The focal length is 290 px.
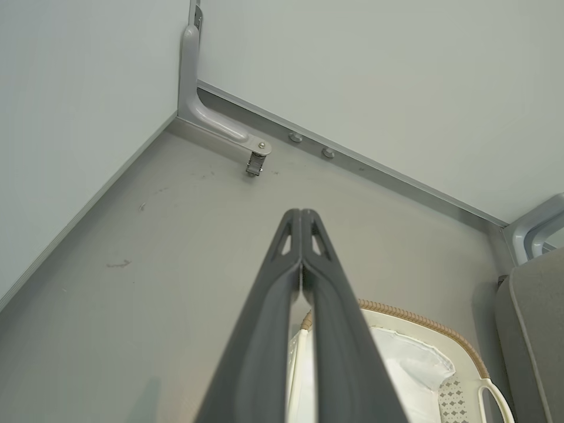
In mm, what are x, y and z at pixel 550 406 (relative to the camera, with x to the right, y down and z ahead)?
(436, 321, 432)

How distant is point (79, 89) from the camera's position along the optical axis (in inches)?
11.92

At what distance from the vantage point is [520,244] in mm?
753

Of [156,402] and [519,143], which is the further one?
[519,143]

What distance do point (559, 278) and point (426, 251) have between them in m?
0.267

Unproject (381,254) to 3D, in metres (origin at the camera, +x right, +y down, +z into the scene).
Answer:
(0.233, 0.099, 0.664)

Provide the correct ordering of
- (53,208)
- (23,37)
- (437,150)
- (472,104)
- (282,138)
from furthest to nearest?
1. (282,138)
2. (437,150)
3. (472,104)
4. (53,208)
5. (23,37)

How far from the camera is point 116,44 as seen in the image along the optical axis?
325 millimetres

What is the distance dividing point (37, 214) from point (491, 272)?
3.180 feet

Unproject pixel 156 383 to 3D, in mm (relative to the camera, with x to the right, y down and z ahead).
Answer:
(-171, 236, 398)

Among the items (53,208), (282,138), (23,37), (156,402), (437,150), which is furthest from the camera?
(282,138)

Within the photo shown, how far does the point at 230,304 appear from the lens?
0.490m

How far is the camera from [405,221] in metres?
0.755

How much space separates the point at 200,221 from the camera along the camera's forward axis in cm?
55.7

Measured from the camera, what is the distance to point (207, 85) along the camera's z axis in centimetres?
67.6

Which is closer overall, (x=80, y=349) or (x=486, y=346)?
(x=80, y=349)

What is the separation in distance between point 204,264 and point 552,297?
0.630m

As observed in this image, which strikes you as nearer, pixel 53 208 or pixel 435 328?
pixel 53 208

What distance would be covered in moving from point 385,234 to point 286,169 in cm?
29.4

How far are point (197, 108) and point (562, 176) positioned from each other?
2.795 ft

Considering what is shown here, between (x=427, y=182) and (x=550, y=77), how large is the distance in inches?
12.87

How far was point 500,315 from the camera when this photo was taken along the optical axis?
59.1 centimetres

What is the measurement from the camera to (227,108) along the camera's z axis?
30.23 inches
